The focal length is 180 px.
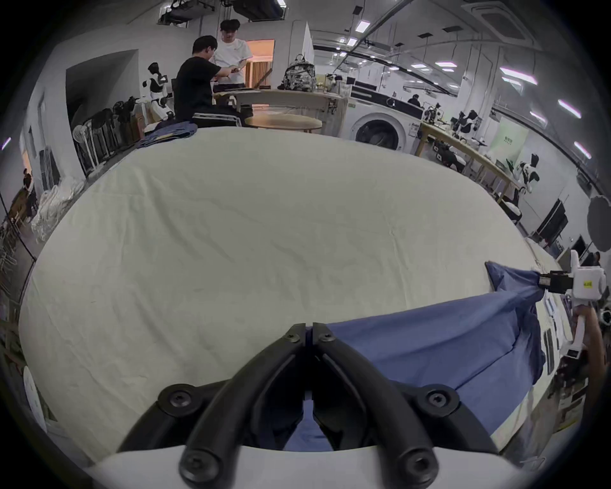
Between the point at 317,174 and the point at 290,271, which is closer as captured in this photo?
the point at 290,271

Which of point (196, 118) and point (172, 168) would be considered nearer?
point (172, 168)

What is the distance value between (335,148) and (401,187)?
11.66 inches

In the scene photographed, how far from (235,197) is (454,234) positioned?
21.17 inches

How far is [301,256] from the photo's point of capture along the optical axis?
269mm

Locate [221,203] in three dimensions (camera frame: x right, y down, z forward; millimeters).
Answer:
(-162, -79, 318)

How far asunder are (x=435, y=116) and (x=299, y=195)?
7.003m

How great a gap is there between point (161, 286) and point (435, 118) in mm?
7305

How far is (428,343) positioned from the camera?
0.495ft

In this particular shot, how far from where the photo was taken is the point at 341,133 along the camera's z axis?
116.7 cm

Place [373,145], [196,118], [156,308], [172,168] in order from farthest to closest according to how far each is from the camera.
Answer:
[196,118] > [373,145] > [172,168] > [156,308]

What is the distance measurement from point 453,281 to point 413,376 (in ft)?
0.780

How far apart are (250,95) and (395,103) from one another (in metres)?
1.074

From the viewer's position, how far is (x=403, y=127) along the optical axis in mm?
1051

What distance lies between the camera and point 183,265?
22.2cm

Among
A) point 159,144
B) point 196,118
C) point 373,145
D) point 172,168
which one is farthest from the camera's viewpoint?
point 196,118

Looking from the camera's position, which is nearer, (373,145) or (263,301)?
(263,301)

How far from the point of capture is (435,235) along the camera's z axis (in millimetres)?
354

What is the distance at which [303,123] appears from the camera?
4.423 feet

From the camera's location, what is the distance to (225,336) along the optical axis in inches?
7.05

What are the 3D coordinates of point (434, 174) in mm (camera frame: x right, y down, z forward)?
(582, -319, 649)

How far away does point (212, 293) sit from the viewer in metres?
0.208

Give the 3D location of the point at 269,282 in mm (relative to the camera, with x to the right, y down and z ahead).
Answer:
(-48, 50, 233)
